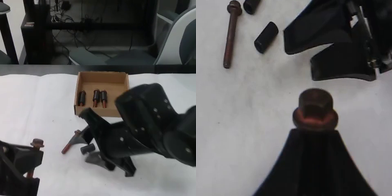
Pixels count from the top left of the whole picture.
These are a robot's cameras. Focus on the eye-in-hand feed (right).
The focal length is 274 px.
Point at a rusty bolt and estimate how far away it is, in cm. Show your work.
Position in the image: (315, 109)
Opposite edges: (315, 88), (315, 129)
Span in the image = 129 − 88 = 41 px
Actual span ≈ 1.6 cm
Distance = focal length × actual span / span in the image = 274 × 1.6 / 41 = 10.7 cm
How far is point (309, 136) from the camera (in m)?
0.104
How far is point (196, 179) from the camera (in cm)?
25.1
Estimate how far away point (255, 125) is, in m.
0.283
